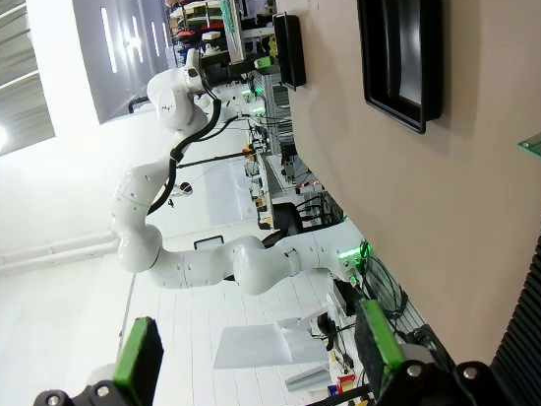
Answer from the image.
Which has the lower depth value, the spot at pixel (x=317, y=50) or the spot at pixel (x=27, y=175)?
The spot at pixel (x=317, y=50).

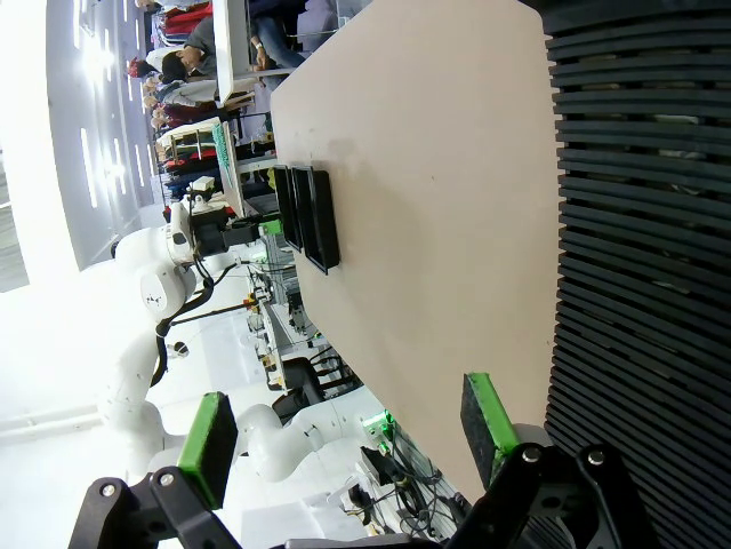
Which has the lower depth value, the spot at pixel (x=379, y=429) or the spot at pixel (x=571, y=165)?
The spot at pixel (x=571, y=165).

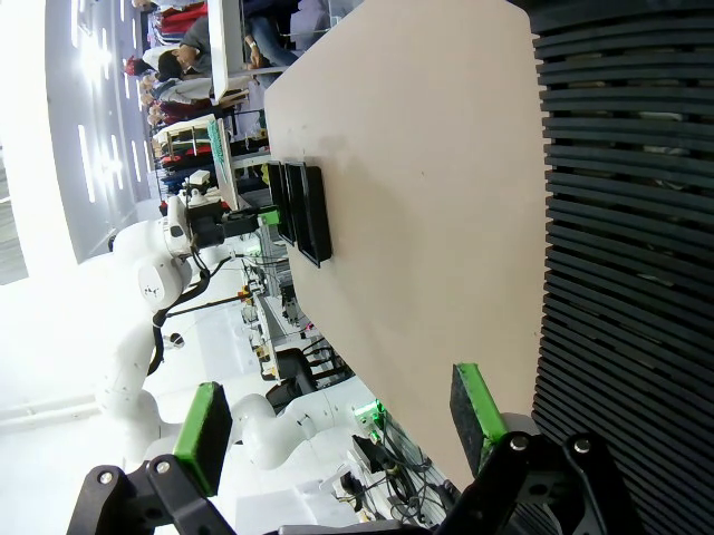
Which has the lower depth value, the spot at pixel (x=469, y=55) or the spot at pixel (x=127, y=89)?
The spot at pixel (x=469, y=55).

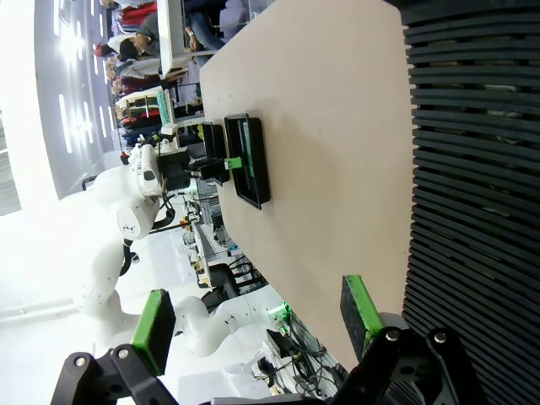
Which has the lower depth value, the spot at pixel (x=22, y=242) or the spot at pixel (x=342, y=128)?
The spot at pixel (x=342, y=128).

